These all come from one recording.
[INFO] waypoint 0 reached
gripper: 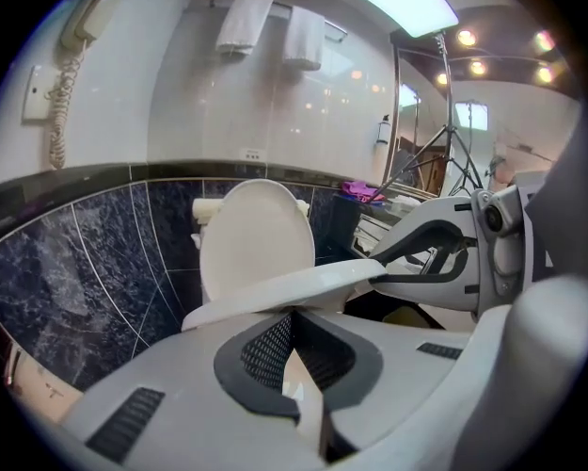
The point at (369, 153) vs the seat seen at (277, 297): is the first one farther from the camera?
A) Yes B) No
A
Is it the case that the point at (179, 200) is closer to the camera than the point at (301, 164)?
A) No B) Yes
B
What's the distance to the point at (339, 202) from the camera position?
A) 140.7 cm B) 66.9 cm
B
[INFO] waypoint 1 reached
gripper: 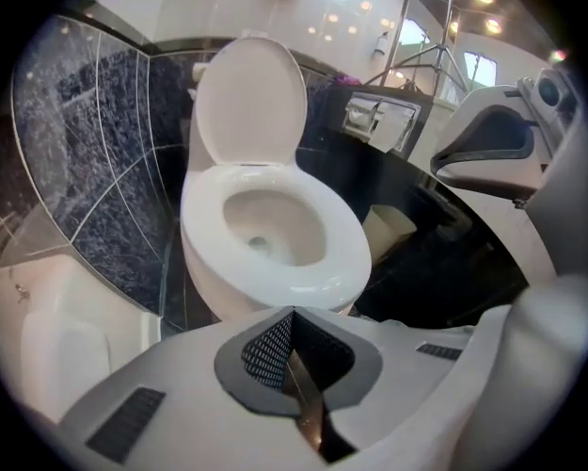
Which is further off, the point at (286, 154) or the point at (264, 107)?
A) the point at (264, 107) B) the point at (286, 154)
B
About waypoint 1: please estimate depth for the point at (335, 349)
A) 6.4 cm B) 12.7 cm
A
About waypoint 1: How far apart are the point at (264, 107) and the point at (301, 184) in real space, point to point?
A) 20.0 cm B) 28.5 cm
B
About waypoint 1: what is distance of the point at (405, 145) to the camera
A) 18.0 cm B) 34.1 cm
B
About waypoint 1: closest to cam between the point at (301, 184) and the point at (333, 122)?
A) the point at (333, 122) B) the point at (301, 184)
B
